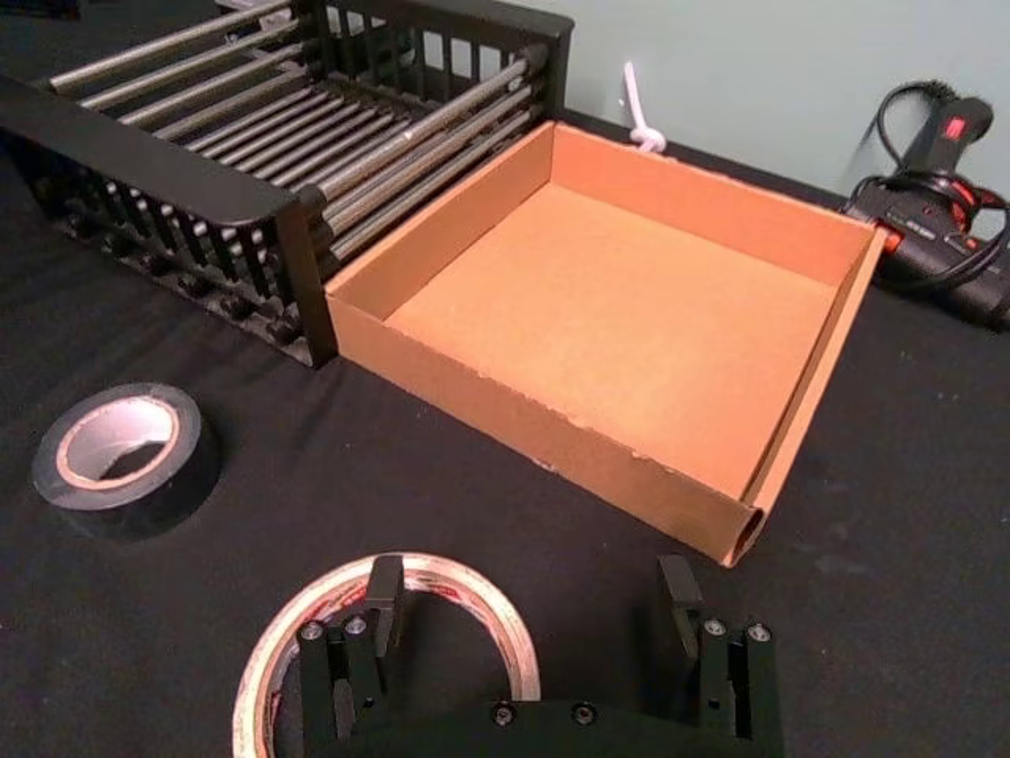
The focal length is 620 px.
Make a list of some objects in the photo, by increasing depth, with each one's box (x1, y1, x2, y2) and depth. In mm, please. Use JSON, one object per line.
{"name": "copper tape roll", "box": [232, 553, 540, 758], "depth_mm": 187}
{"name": "black tape roll", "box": [33, 384, 219, 540], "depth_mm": 256}
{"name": "brown cardboard box", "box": [327, 123, 882, 565], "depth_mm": 309}
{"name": "black heat gun", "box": [844, 81, 1010, 332], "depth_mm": 321}
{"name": "black dish rack", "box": [0, 0, 573, 366], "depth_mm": 400}
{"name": "white plastic hook", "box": [623, 62, 666, 153], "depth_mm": 433}

